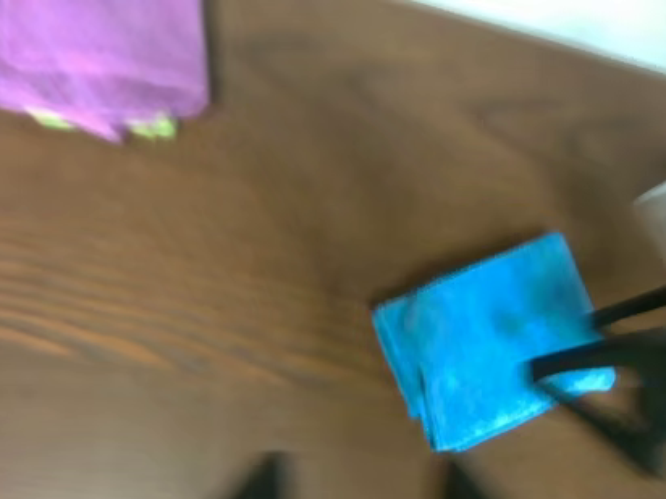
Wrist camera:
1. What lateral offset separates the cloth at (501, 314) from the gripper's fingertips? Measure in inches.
right 3.9 in
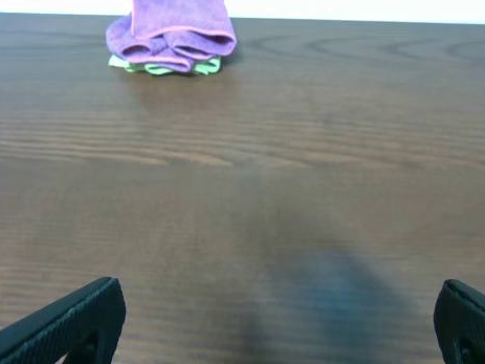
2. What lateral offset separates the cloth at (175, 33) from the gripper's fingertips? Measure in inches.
left 4.7 in
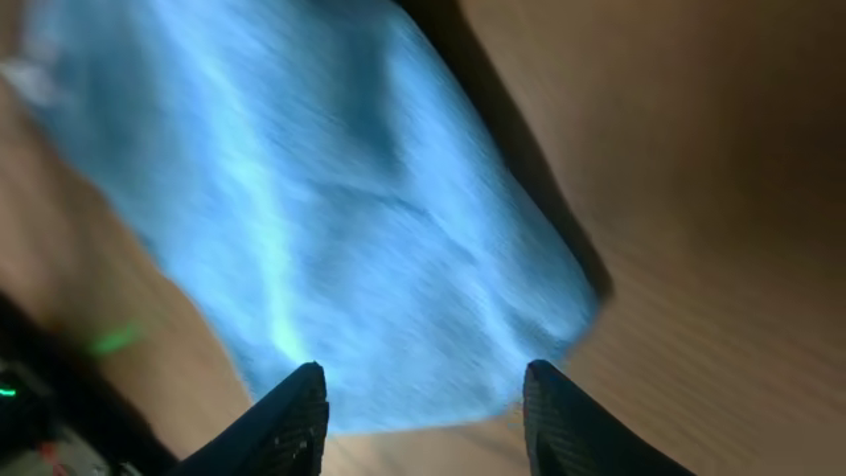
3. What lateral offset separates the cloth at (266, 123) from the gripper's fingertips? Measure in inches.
left 2.4 in
